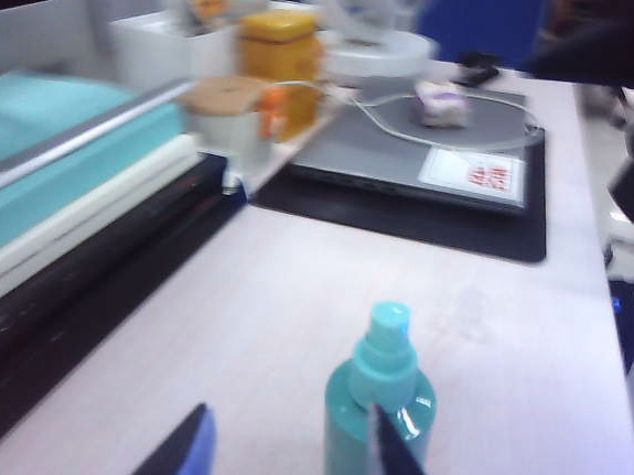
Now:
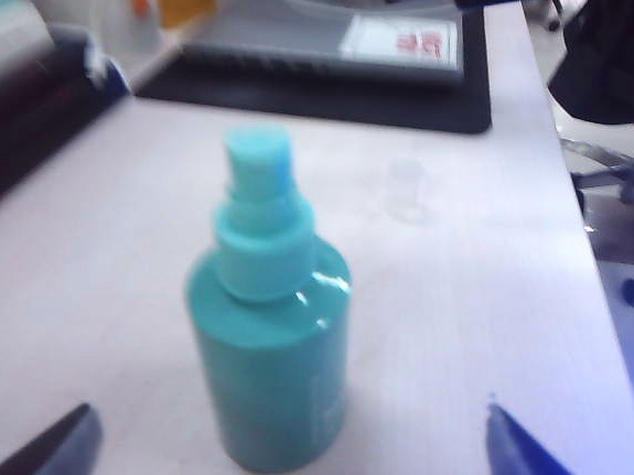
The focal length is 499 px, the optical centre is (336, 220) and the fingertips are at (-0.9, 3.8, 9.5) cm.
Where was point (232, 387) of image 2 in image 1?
[346, 466]
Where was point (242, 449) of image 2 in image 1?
out of view
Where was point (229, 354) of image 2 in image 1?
[353, 444]
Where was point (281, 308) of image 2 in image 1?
[390, 417]
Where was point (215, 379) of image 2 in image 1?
[337, 459]
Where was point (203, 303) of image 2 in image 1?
[338, 407]
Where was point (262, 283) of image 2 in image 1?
[382, 401]
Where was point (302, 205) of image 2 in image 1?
[412, 353]
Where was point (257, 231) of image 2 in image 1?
[384, 369]
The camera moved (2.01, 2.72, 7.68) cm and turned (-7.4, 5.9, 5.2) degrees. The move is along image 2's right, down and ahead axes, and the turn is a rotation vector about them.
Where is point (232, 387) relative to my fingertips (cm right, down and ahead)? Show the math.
Same point in image 1: (346, 466)
Lens distortion: small
With the camera's turn undone = (346, 466) rotated by (7.4, -5.9, -5.2) degrees = (314, 391)
Disparity in x = 314 - 232 = 82 px
Pixels from centre = 314 - 336 = -22 px
Depth = (focal length · move right - pixels from centre · move ahead) / disparity = (499 · 2.01 - (-22) · 7.68) / 82 = (1002.99 - (-168.96)) / 82 = 1171.95 / 82 = 14.3 cm
Right of the camera = (x - centre x) · depth / focal length = (232 - 336) · 14.3 / 499 = -3.0 cm
Down from the camera = (y - centre y) · depth / focal length = (387 - 220) · 14.3 / 499 = 4.8 cm
Offset = (right, down, depth) - fingertips = (-3.0, 4.8, 14.3) - (-0.9, 3.8, 9.5) = (-2.1, 1.0, 4.8) cm
Would the fingertips close on that exact spot? no
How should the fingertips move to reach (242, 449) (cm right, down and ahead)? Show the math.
Same point in image 1: out of view, so can't triangulate
Estimated depth ≈ 15.8 cm
Right of the camera = (x - centre x) · depth / focal length = (242 - 336) · 15.8 / 499 = -3.0 cm
Down from the camera = (y - centre y) · depth / focal length = (449 - 220) · 15.8 / 499 = 7.3 cm
Offset = (right, down, depth) - fingertips = (-3.0, 7.3, 15.8) - (-0.9, 3.8, 9.5) = (-2.1, 3.5, 6.3) cm
Would the fingertips close on that exact spot? no
